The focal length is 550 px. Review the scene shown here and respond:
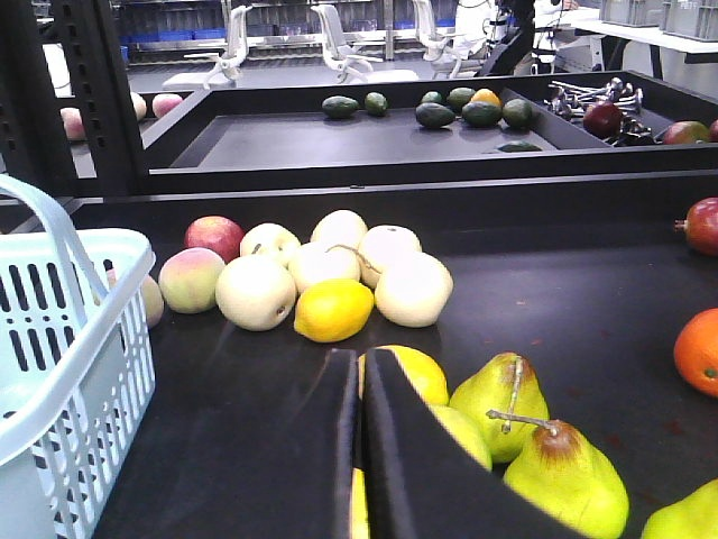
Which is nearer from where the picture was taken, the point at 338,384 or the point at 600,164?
the point at 338,384

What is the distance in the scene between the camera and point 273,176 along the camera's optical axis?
907 millimetres

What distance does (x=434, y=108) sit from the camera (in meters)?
1.348

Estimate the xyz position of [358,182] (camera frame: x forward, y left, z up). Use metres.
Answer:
(0.916, -0.006, 0.115)

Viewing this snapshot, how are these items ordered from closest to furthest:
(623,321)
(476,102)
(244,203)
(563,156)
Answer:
(623,321), (244,203), (563,156), (476,102)

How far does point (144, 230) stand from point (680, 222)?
29.60 inches

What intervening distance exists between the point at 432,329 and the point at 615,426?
202 mm

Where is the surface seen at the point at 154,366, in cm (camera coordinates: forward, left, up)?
(57.2, 20.4, -11.7)

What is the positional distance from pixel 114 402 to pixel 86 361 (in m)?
0.102

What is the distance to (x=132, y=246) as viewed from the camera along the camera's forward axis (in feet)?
1.591

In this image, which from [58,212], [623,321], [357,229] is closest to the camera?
[58,212]

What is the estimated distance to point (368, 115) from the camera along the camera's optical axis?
1.528 metres

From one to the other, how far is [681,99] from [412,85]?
67.0 centimetres

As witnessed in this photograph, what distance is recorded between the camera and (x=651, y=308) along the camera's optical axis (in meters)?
0.626

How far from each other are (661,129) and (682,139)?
0.264 m

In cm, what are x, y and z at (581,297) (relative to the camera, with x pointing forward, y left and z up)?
(65.3, -26.5, -5.3)

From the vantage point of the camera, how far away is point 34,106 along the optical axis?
2.707 ft

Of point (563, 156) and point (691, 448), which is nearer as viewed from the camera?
point (691, 448)

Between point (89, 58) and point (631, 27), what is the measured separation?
2555 mm

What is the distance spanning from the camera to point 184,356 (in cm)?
58.5

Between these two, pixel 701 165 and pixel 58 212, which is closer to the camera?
pixel 58 212

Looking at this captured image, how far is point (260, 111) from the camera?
1.586m

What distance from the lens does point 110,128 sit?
0.803m
